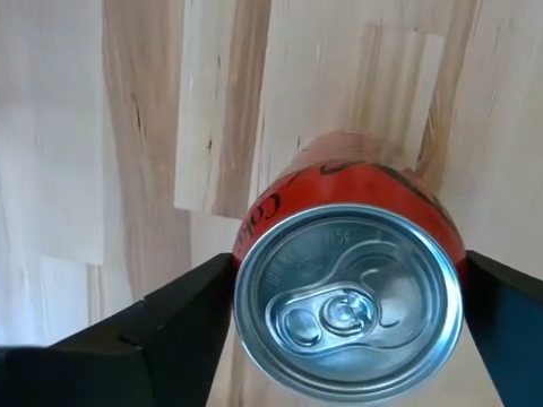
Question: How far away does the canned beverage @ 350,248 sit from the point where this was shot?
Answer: 8.5 centimeters

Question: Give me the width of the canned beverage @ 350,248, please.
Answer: 6.1 centimeters

